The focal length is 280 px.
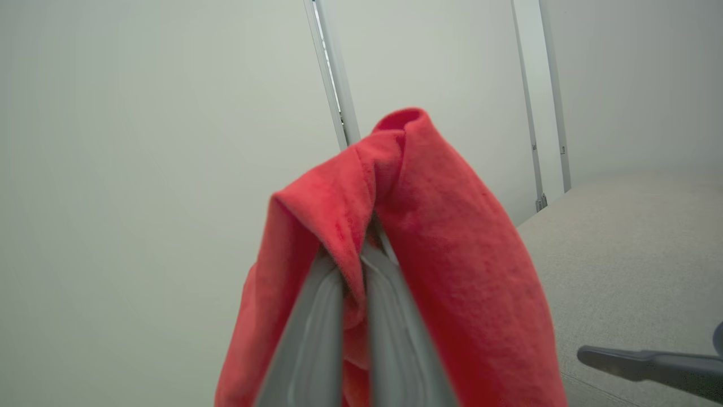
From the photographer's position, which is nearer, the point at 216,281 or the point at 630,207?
the point at 216,281

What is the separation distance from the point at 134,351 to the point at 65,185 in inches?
12.75

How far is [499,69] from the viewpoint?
46.28 inches

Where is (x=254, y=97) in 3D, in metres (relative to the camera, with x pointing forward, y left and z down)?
(0.616, 0.239, -0.219)

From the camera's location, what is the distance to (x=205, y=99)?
0.560 meters

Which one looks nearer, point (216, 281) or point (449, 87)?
point (216, 281)

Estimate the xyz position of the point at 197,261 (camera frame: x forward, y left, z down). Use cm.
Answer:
(55.9, 33.4, 13.5)

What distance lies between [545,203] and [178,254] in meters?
1.492

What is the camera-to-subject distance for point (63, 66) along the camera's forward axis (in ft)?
1.417

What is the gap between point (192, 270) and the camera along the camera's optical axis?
1.816 ft

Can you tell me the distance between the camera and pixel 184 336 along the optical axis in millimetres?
547

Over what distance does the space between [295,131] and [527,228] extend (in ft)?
2.196

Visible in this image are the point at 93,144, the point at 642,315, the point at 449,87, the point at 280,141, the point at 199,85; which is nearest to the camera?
the point at 642,315

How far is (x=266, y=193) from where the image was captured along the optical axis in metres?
0.637

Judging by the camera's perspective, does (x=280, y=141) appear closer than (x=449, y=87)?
Yes

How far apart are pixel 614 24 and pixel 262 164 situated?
1218mm

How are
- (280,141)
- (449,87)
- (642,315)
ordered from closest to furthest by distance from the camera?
(642,315) < (280,141) < (449,87)

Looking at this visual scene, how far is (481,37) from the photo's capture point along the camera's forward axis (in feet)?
3.584

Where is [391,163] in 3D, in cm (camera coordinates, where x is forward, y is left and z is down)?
(9.0, -1.0, -1.0)

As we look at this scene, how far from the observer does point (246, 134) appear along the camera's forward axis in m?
0.609

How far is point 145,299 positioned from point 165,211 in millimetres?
171

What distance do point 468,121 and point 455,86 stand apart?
0.144 m

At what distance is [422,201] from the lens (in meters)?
0.093
